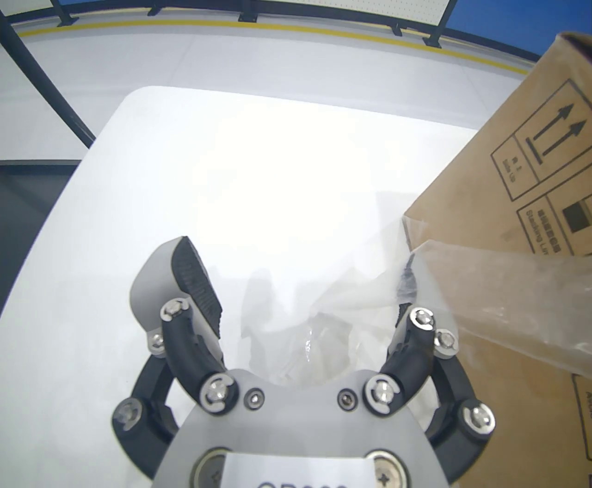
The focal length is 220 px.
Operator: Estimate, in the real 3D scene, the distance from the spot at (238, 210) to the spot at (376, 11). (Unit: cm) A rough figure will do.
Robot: ~223 cm
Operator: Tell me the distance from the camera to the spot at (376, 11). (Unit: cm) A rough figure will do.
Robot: ~152 cm
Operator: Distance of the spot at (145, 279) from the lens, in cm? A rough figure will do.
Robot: ~9 cm
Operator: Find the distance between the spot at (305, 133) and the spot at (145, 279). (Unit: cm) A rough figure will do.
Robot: ~24 cm
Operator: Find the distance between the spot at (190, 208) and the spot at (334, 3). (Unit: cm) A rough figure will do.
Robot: ~218 cm
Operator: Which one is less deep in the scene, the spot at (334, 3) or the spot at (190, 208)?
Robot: The spot at (190, 208)
